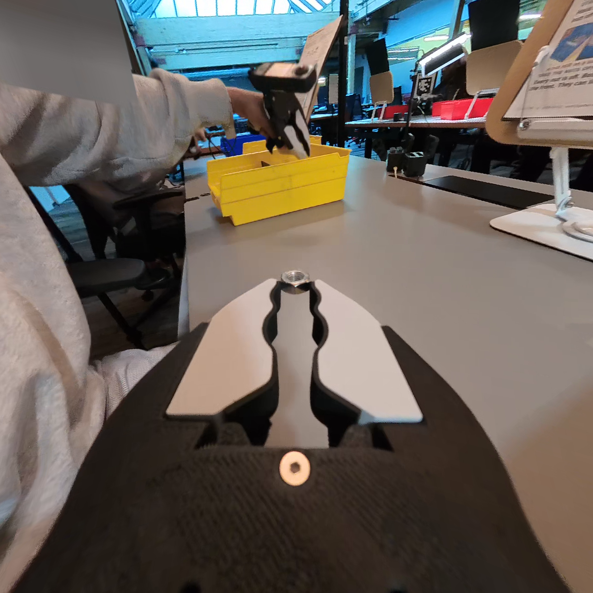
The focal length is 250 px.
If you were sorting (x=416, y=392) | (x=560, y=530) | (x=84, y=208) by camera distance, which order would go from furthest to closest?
1. (x=84, y=208)
2. (x=560, y=530)
3. (x=416, y=392)

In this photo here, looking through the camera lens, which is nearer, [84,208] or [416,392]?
[416,392]

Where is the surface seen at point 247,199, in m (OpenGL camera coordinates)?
(-0.098, 0.195, -0.500)

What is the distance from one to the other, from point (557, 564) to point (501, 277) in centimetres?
26.5

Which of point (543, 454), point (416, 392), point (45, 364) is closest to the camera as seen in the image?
point (416, 392)

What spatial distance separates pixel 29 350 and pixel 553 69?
2.021 ft

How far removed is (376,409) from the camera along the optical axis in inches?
2.61

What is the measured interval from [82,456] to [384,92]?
313.1cm

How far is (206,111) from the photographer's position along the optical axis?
46.4cm

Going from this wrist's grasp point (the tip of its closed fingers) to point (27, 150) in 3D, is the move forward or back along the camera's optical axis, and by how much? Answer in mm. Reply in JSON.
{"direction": "forward", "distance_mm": 168}

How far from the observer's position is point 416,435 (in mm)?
61

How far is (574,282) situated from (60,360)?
1.802 ft

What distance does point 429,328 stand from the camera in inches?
9.74

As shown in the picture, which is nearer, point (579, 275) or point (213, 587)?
point (213, 587)

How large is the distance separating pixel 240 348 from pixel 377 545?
0.06 meters

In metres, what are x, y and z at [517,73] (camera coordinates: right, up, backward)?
(0.297, 0.299, -0.334)

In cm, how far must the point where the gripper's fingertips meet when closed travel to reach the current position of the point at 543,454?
18.7

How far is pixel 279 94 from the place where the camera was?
474 mm

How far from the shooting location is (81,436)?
229mm

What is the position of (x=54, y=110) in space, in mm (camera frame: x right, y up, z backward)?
(-301, 232, -309)

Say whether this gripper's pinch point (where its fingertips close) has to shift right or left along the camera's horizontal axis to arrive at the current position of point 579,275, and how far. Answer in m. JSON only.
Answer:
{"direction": "right", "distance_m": 0.330}

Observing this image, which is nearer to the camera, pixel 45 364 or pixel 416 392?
pixel 416 392

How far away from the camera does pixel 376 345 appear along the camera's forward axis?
8.7cm

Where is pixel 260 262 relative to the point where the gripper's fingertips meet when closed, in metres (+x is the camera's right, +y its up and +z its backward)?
(-0.056, 0.047, -0.247)

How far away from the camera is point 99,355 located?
4.071 feet

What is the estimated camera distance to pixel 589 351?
0.685 feet

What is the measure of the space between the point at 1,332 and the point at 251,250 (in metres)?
0.30
